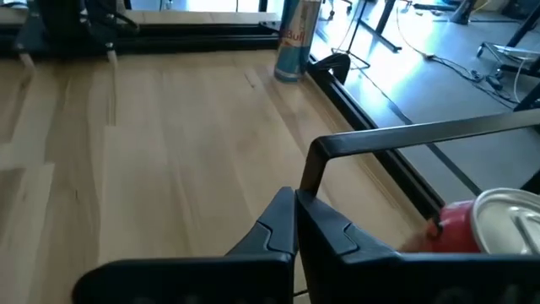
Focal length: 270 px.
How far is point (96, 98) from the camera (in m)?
0.347
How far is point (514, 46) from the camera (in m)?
2.726
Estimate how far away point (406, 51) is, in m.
2.743
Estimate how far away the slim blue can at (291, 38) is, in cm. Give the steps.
Actual span: about 4.7 cm
Opposite edges: (280, 36), (311, 43)
Span in pixels = sqrt((311 - 280)^2 + (43 - 36)^2) = 32 px
Depth = focal length * actual span / span in pixels = 270 * 4.7 / 32 = 39.7 cm
